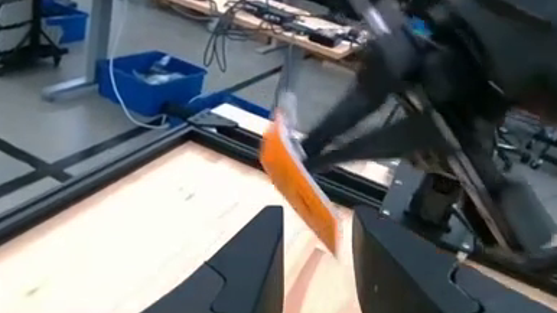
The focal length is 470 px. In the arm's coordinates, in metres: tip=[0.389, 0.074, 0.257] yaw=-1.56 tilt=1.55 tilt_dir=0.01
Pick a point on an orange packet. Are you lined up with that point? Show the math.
Orange packet: at (282, 152)
Spot straight below the gripper: below the picture
Offset right in the picture ≈ -0.003 m
Offset up in the picture ≈ 0.100 m
Picture right, in the arm's axes = (cos(yaw), sin(yaw)) = (cos(-1.56), sin(-1.56)) = (0.011, -1.000)
Picture up, in the arm's axes = (-sin(yaw), cos(yaw)) = (1.000, 0.011)
Move = offset right × picture right + offset up × picture up = -0.003 × (0.011, -1.000) + 0.100 × (1.000, 0.011) = (0.100, 0.004) m
Target = tip + move = (0.389, 0.074) + (0.100, 0.004) = (0.489, 0.078) m
Distance to move = √(0.100² + 0.004²) = 0.100 m
Lined up (within 0.02 m)? 0.100 ≥ 0.02, so no
